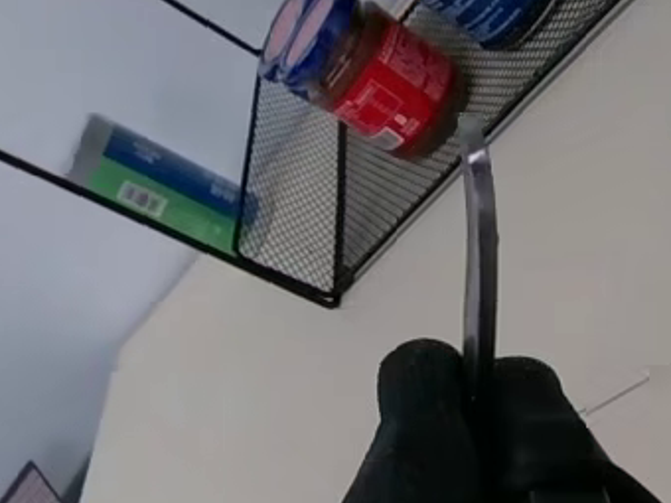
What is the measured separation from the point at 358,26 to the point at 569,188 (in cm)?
13.6

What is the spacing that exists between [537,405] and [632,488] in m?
0.015

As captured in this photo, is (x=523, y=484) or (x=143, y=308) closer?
(x=523, y=484)

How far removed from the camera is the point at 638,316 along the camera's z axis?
0.232 m

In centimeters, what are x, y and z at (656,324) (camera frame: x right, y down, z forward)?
(9.6, 2.2, 22.5)

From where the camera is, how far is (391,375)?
88 mm

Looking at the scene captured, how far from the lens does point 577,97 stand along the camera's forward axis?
0.314m

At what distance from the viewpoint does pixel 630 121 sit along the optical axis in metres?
0.279

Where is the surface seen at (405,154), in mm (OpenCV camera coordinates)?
(36, -49, 403)

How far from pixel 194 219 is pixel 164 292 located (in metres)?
0.254

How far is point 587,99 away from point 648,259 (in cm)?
9.2

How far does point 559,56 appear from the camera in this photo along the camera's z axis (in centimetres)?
32.6

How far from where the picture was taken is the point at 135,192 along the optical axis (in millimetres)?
527

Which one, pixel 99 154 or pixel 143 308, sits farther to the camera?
pixel 143 308

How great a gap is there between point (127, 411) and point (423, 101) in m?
0.463

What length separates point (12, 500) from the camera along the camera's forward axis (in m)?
1.022

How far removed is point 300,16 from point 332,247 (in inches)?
4.93

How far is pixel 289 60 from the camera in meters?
0.393

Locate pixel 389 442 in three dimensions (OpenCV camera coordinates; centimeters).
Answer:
(0.5, 1.8, 7.3)

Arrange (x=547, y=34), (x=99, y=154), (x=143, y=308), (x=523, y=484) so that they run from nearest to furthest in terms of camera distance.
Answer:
(x=523, y=484) → (x=547, y=34) → (x=99, y=154) → (x=143, y=308)

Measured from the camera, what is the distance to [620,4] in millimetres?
315

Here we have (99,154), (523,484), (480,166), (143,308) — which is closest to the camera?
(523,484)

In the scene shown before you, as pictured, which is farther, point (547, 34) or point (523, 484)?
point (547, 34)
